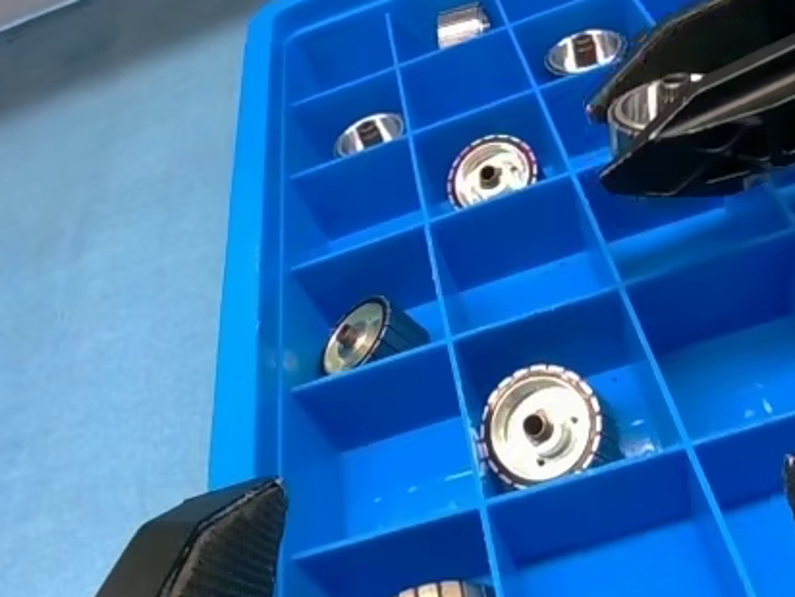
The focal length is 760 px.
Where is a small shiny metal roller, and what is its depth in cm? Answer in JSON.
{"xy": [591, 49], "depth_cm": 28.8}
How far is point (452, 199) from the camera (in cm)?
27.1
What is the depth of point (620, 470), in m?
0.179
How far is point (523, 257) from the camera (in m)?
0.258
